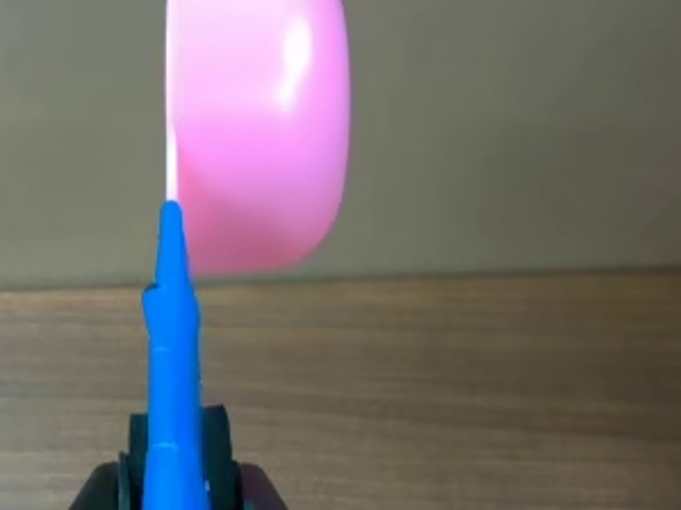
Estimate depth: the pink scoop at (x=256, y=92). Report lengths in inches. 4.9
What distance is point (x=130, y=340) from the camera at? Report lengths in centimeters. 51.9
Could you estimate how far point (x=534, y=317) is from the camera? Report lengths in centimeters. 55.7
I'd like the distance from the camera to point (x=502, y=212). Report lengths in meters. 0.542
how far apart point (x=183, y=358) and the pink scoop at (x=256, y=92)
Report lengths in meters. 0.054
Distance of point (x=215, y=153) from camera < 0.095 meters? No
